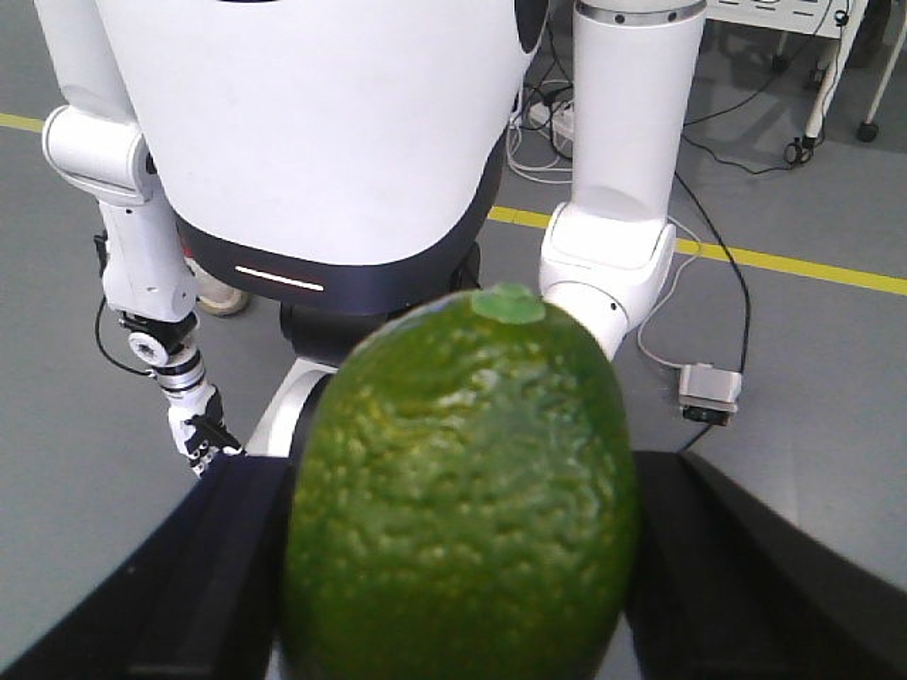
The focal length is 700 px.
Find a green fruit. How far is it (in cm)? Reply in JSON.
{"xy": [461, 548], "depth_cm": 8.6}
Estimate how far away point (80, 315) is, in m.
1.678
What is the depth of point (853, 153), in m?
2.127
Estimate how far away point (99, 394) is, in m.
1.520
